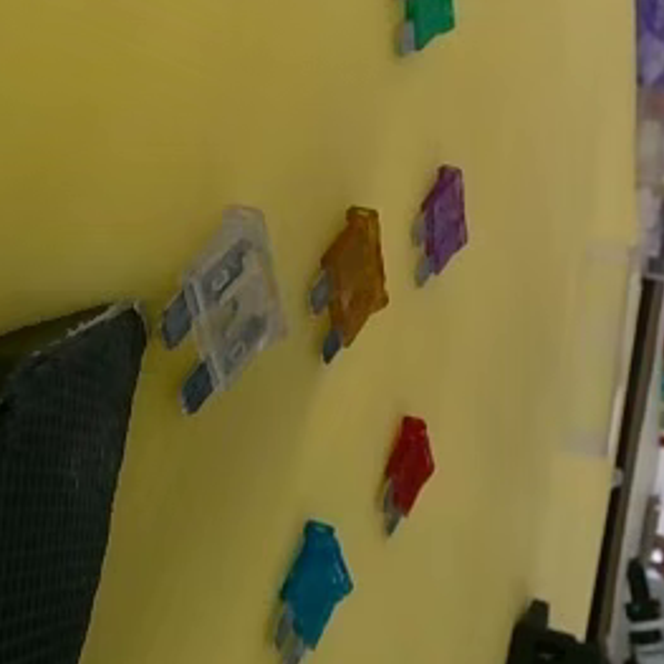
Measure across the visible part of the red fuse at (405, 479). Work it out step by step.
Physical size ≈ 2.1 cm
Edge pixels: (387, 531), (425, 424)
Size in pixels = √((425 - 387)² + (531 - 424)²) = 114 px
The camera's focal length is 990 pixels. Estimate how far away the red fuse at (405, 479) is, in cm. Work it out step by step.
Distance from the camera = focal length · physical size / size in pixels = 990 · 2.1 / 114 = 18.2 cm
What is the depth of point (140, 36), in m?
0.09
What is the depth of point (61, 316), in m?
0.09
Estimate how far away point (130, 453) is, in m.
0.10
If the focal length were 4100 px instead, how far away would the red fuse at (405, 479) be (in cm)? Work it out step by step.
Distance from the camera = focal length · physical size / size in pixels = 4100 · 2.1 / 114 = 75.5 cm
